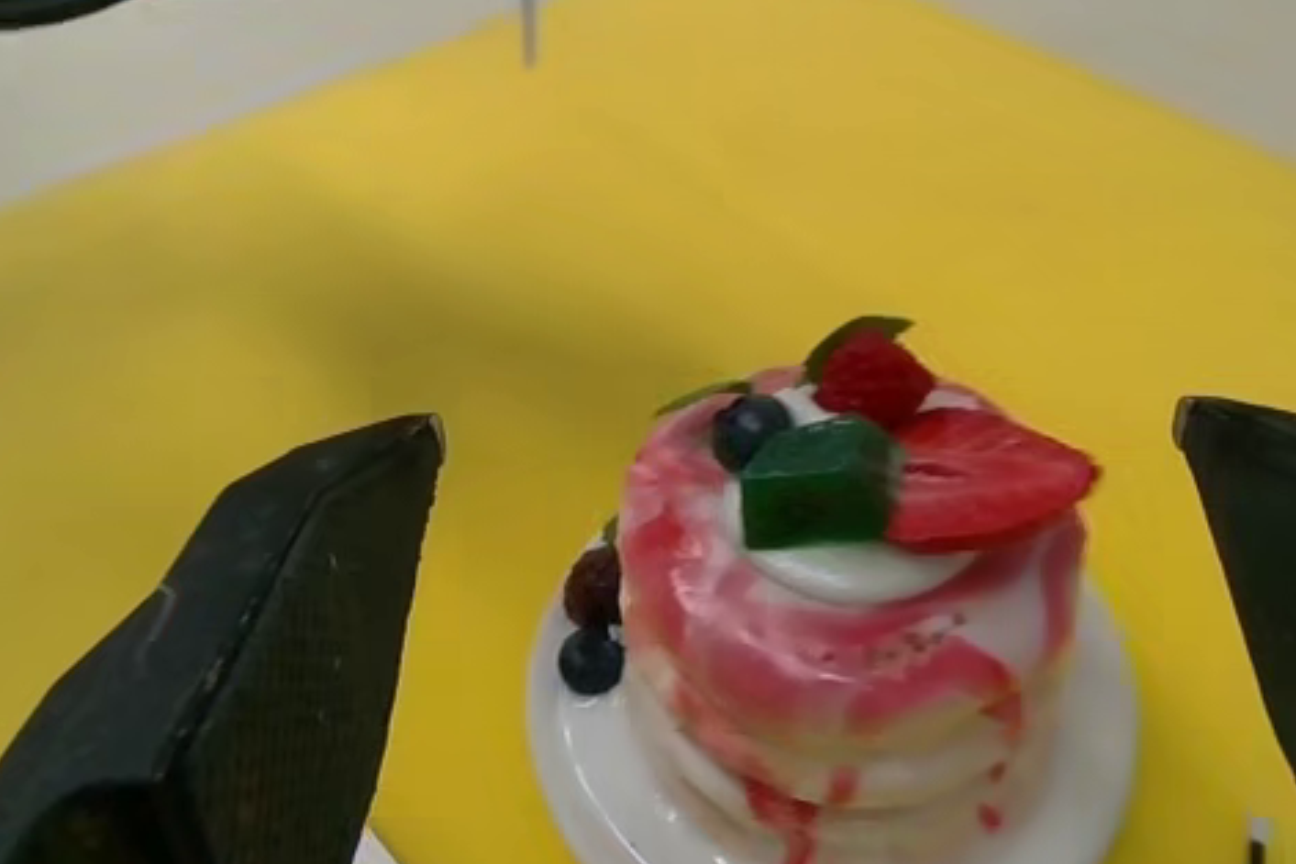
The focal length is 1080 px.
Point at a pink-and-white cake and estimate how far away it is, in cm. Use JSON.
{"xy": [848, 540], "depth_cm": 16.4}
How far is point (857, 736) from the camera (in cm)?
16.1
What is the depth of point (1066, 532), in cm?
17.0
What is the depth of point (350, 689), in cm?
7.8
